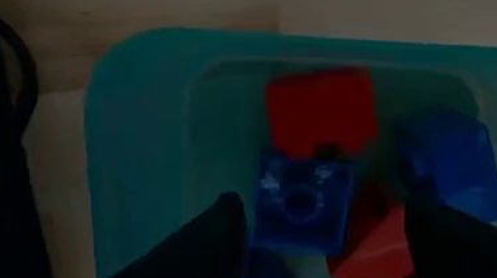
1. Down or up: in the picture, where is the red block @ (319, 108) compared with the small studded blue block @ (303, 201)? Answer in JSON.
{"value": "up"}
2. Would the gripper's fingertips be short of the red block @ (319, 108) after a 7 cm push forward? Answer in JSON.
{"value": false}
